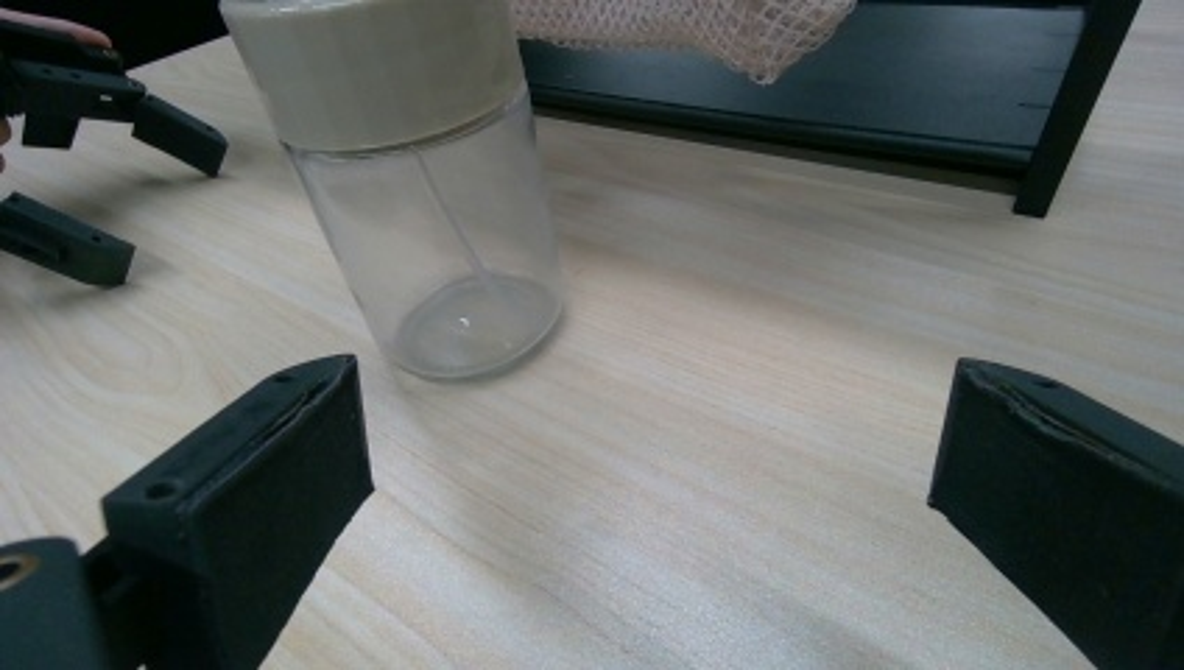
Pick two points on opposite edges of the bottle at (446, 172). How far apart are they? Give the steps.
Real size: about 5.9 cm
Edges: (307, 197), (538, 156)
Size in the image = sqrt((538 - 307)^2 + (197 - 156)^2) = 235 px
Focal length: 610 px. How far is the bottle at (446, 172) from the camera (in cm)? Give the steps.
Depth = focal length * real size / size in the image = 610 * 5.9 / 235 = 15.3 cm
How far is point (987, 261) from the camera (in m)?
0.202
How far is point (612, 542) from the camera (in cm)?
14.6
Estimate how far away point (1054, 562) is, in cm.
7.2
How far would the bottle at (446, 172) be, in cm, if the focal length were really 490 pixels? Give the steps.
Depth = focal length * real size / size in the image = 490 * 5.9 / 235 = 12.3 cm
